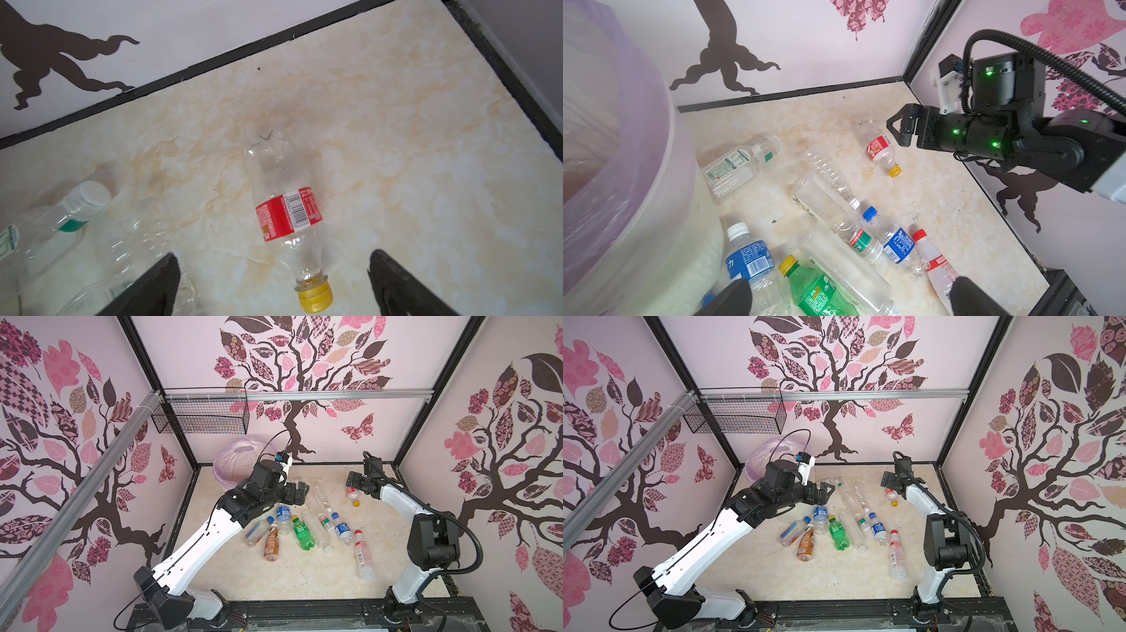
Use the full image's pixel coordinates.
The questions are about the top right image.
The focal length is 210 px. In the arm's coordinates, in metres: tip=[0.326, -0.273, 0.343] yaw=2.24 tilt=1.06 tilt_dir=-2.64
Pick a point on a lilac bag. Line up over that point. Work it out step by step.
Lilac bag: pixel (623, 154)
Going straight down, the gripper lands at: (792, 310)
Gap right in the picture ≈ -0.125 m
Gap up in the picture ≈ 0.067 m
Picture right, in the arm's axes = (cos(yaw), sin(yaw)) = (cos(2.24), sin(2.24)) = (-0.620, 0.784)
Picture up, in the arm's axes = (-sin(yaw), cos(yaw)) = (-0.784, -0.620)
Move = gap right × picture right + gap up × picture up = -0.125 × (-0.620, 0.784) + 0.067 × (-0.784, -0.620) = (0.025, -0.140) m
Goal = tip + move = (0.326, -0.273) + (0.025, -0.140) = (0.351, -0.413) m
Distance to move = √(0.025² + (-0.140)²) = 0.142 m
Already lined up (within 0.02 m)? 0.142 ≥ 0.02, so no
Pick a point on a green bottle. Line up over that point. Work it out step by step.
Green bottle: pixel (821, 298)
Going straight down, the gripper lands at: (792, 310)
Gap right in the picture ≈ 0.038 m
Gap up in the picture ≈ 0.014 m
Picture right, in the arm's axes = (cos(yaw), sin(yaw)) = (cos(2.24), sin(2.24)) = (-0.620, 0.784)
Picture up, in the arm's axes = (-sin(yaw), cos(yaw)) = (-0.784, -0.620)
Move = gap right × picture right + gap up × picture up = 0.038 × (-0.620, 0.784) + 0.014 × (-0.784, -0.620) = (-0.035, 0.021) m
Goal = tip + move = (0.326, -0.273) + (-0.035, 0.021) = (0.291, -0.252) m
Distance to move = √((-0.035)² + 0.021²) = 0.041 m
Already lined up (within 0.02 m)? 0.041 ≥ 0.02, so no
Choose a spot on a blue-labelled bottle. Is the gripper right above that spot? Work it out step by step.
Blue-labelled bottle: pixel (752, 262)
Going straight down, the gripper lands at: (792, 310)
Gap right in the picture ≈ -0.072 m
Gap up in the picture ≈ 0.058 m
Picture right, in the arm's axes = (cos(yaw), sin(yaw)) = (cos(2.24), sin(2.24)) = (-0.620, 0.784)
Picture up, in the arm's axes = (-sin(yaw), cos(yaw)) = (-0.784, -0.620)
Move = gap right × picture right + gap up × picture up = -0.072 × (-0.620, 0.784) + 0.058 × (-0.784, -0.620) = (-0.001, -0.092) m
Goal = tip + move = (0.326, -0.273) + (-0.001, -0.092) = (0.325, -0.365) m
Distance to move = √((-0.001)² + (-0.092)²) = 0.092 m
Lined up (within 0.02 m)? 0.092 ≥ 0.02, so no
